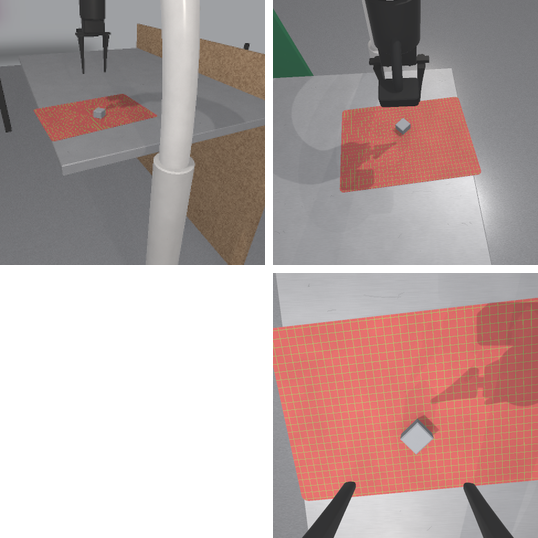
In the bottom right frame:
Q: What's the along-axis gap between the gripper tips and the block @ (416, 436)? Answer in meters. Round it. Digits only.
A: 0.11
